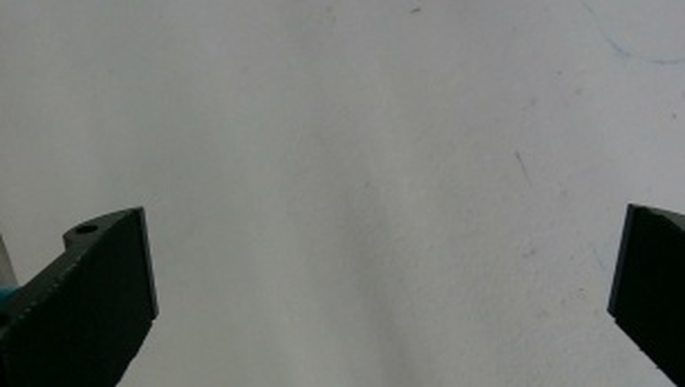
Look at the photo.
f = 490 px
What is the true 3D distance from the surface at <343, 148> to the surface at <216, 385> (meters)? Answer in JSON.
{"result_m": 0.122}
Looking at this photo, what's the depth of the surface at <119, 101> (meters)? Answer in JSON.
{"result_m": 0.231}
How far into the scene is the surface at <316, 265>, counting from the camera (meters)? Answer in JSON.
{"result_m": 0.222}
